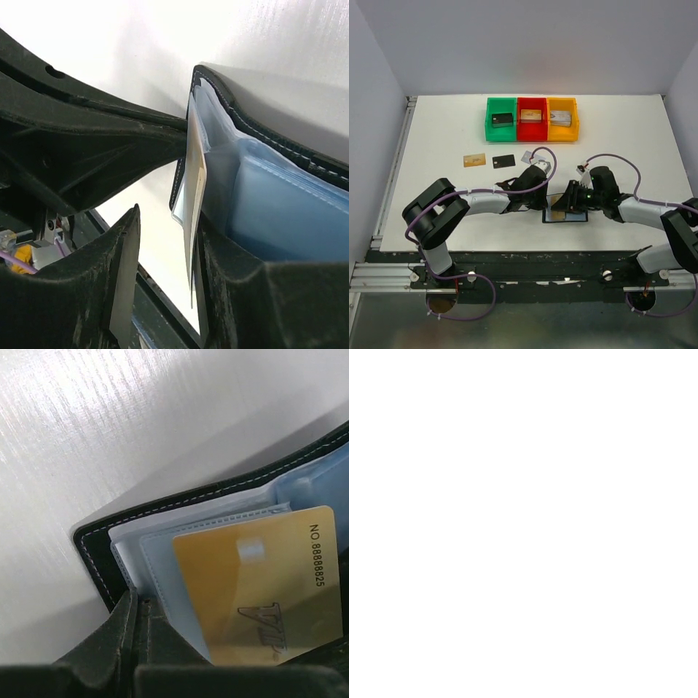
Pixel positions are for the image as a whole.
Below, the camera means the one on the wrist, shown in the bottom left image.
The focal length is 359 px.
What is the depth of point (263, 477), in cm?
12.8
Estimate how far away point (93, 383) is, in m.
0.129
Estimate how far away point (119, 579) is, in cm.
14.4
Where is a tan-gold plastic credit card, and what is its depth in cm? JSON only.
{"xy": [259, 590], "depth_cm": 12.9}
